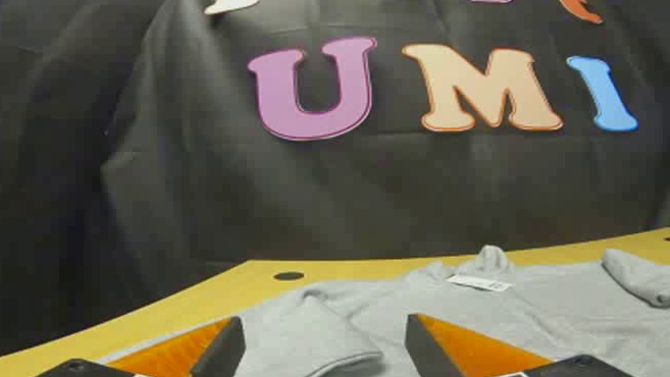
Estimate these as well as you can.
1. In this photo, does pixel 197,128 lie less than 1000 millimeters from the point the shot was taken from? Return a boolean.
True
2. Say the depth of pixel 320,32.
Roughly 697 millimeters.
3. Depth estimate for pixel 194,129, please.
Roughly 714 millimeters.
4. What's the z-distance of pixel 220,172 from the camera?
Roughly 709 millimeters.
